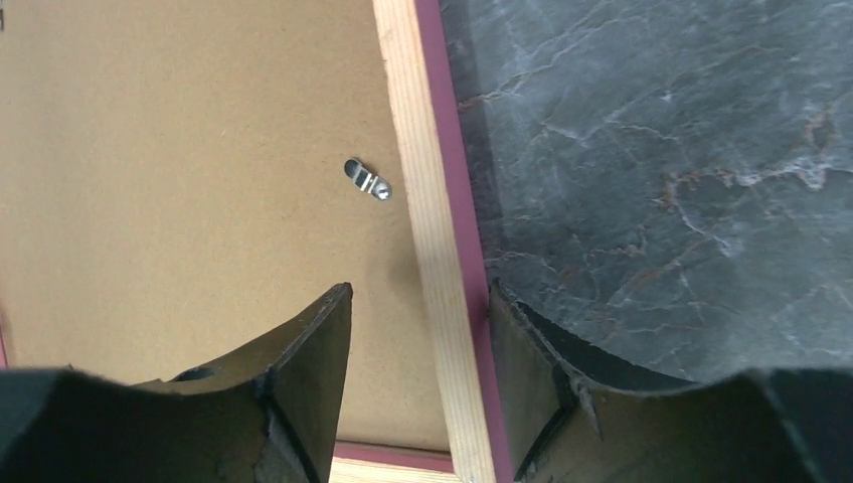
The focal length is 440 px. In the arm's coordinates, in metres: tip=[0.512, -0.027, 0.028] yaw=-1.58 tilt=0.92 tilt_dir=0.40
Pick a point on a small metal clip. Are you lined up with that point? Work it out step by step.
Small metal clip: at (371, 183)
Going straight down, the gripper lands at: (419, 291)
Gap right in the image ≈ -0.029 m
Gap up in the image ≈ 0.039 m
Image right, in the arm's axes = (cos(yaw), sin(yaw)) = (cos(-1.58), sin(-1.58)) = (-0.009, -1.000)
Image up, in the arm's axes = (-sin(yaw), cos(yaw)) = (1.000, -0.009)
Move = gap right × image right + gap up × image up = -0.029 × (-0.009, -1.000) + 0.039 × (1.000, -0.009) = (0.039, 0.029) m
Target = tip + move = (0.512, -0.027) + (0.039, 0.029) = (0.551, 0.002) m
Distance to move = √(0.039² + 0.029²) = 0.049 m
Lined up (within 0.02 m)? 0.049 ≥ 0.02, so no
